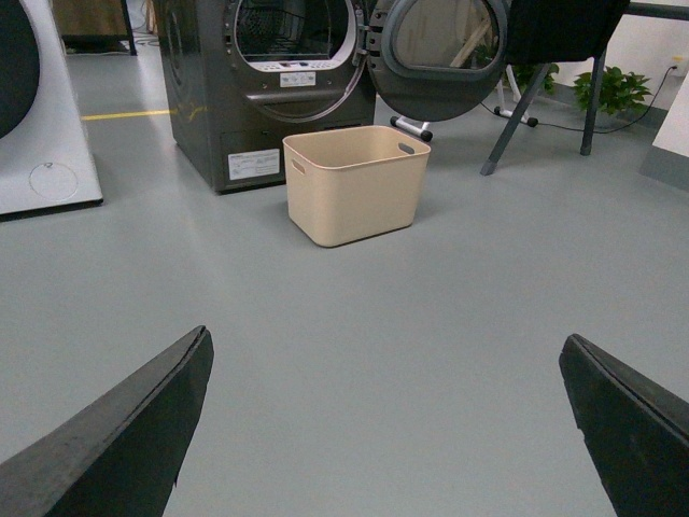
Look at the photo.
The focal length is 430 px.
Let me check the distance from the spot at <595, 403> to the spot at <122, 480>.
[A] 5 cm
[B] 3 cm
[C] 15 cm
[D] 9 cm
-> D
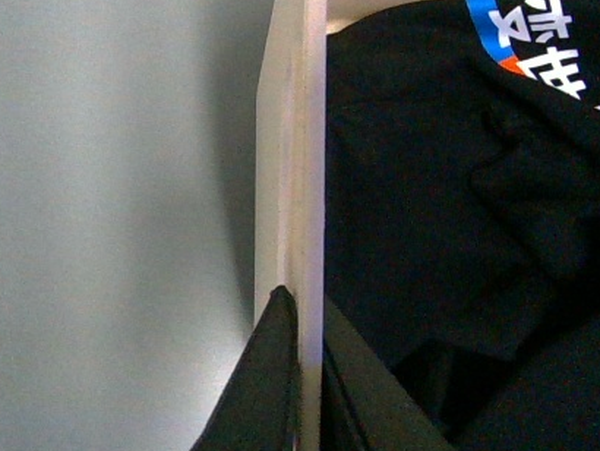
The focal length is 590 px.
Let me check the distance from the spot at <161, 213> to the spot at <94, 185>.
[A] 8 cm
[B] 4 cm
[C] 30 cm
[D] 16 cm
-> B
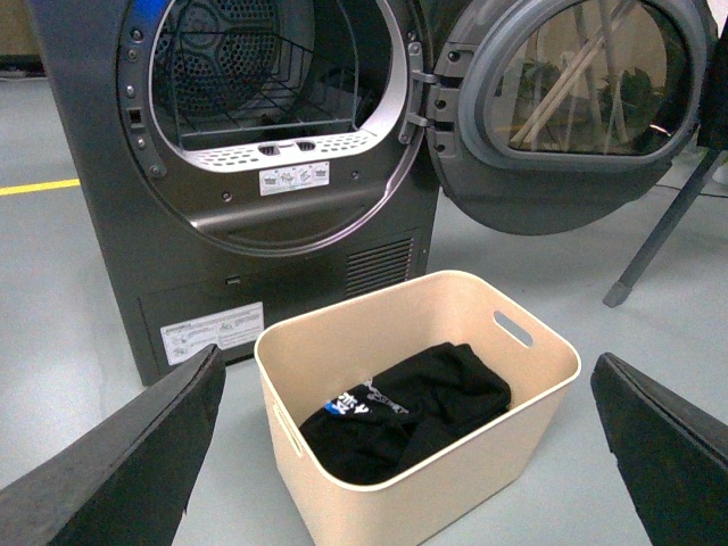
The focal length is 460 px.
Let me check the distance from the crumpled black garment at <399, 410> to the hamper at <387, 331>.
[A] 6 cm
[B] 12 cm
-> B
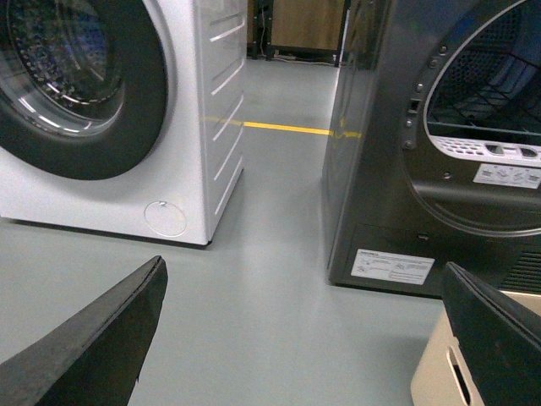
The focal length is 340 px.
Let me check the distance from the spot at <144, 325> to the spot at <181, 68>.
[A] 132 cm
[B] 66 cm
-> B
